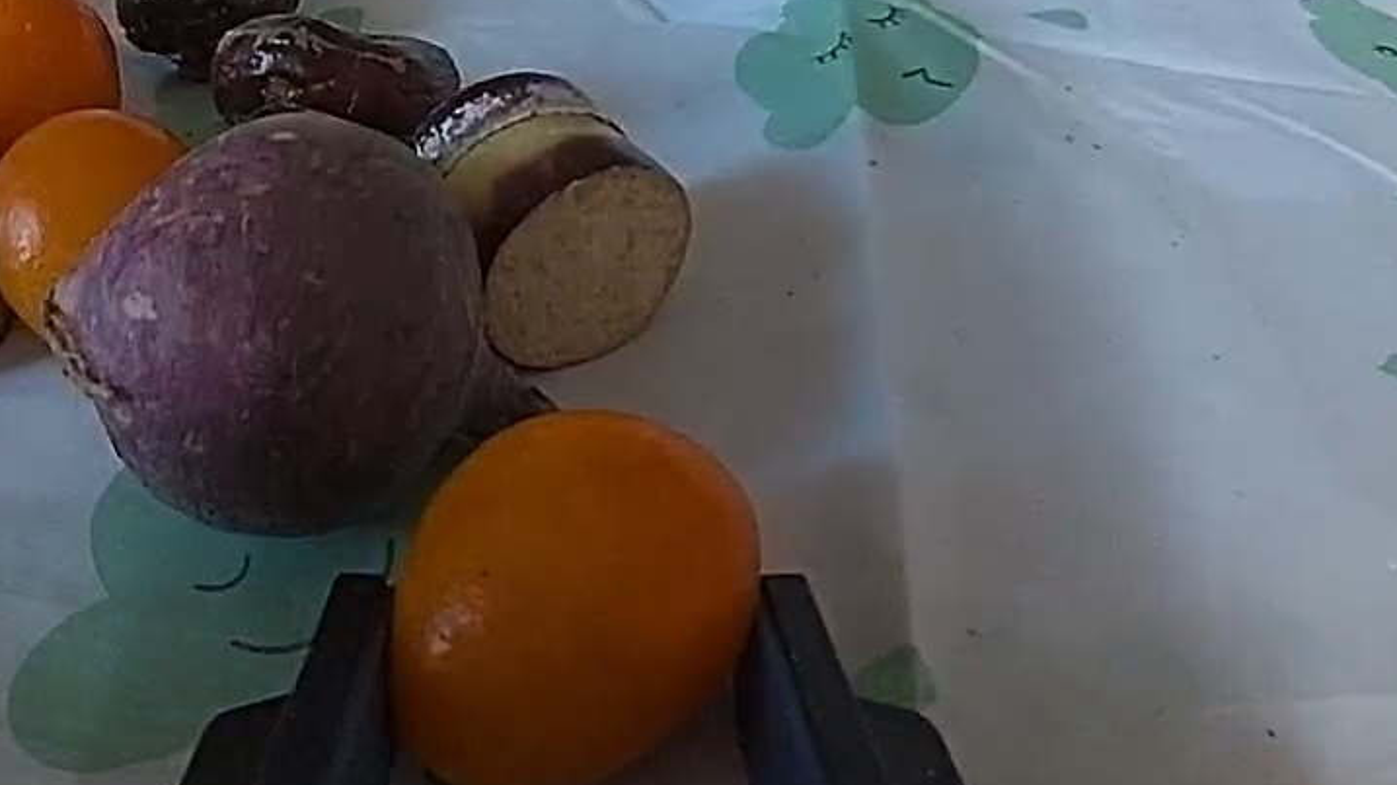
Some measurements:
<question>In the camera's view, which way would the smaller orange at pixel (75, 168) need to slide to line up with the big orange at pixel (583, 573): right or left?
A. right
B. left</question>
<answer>A. right</answer>
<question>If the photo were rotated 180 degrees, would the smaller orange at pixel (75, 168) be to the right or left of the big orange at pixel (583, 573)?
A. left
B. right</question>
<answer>B. right</answer>
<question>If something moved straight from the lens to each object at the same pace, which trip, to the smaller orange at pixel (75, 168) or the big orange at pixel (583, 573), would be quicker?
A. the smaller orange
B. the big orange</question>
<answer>B. the big orange</answer>
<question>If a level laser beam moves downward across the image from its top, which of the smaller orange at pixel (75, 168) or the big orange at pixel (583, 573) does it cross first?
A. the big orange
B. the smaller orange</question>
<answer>B. the smaller orange</answer>
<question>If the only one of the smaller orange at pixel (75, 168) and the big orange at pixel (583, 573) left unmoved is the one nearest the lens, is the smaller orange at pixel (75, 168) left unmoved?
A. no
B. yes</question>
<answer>A. no</answer>
